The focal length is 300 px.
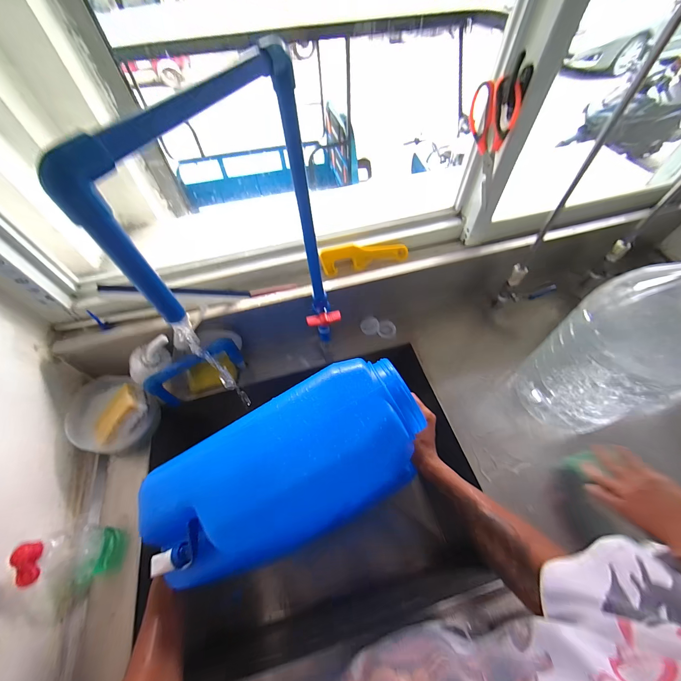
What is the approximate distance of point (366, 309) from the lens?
728 mm

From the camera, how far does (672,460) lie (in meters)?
0.555

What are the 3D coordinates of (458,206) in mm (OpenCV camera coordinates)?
(283, -322, 710)

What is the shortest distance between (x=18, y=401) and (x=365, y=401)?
1.945 ft

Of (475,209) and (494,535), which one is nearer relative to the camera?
(494,535)

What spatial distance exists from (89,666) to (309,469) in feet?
1.527

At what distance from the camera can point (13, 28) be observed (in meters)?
0.529

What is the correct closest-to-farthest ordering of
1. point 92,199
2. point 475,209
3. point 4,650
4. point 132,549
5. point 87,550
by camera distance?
point 92,199
point 4,650
point 87,550
point 132,549
point 475,209

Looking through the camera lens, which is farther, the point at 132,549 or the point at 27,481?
the point at 132,549

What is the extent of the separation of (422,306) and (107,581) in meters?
0.860

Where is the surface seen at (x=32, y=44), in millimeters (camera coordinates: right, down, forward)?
(-572, -550, 548)

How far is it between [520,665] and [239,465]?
1.106 feet

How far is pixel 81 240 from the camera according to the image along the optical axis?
27.33 inches

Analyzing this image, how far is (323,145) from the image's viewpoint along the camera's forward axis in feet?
8.085

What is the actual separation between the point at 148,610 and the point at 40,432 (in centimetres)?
35.6

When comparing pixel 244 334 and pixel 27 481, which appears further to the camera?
pixel 244 334

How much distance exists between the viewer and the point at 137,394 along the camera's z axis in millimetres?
588

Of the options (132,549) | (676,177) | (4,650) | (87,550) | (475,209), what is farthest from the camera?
(676,177)

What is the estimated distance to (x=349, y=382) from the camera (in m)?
0.404

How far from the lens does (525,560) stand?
36.0 centimetres

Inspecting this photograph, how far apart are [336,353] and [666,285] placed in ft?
1.827

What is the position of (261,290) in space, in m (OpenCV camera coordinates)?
(-0.171, -0.108, 0.641)

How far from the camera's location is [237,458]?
1.290 ft
